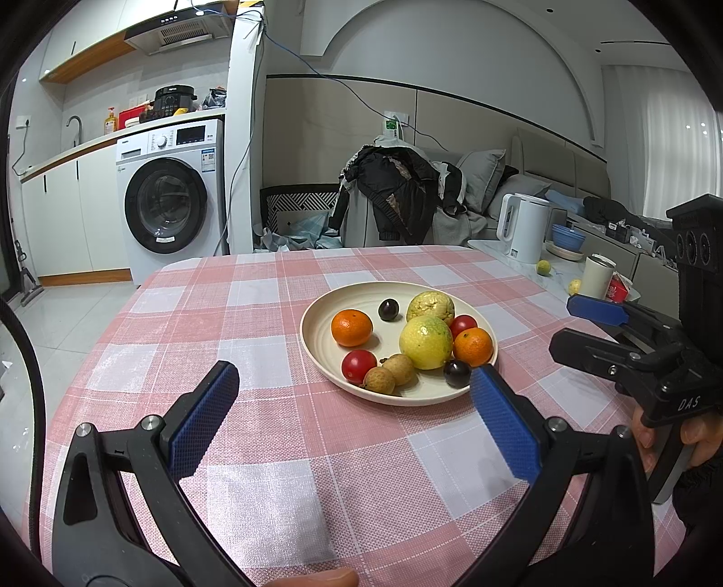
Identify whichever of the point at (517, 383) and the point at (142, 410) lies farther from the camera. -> Farther: the point at (517, 383)
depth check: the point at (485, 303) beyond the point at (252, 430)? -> yes
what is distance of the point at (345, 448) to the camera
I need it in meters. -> Around 0.183 m.
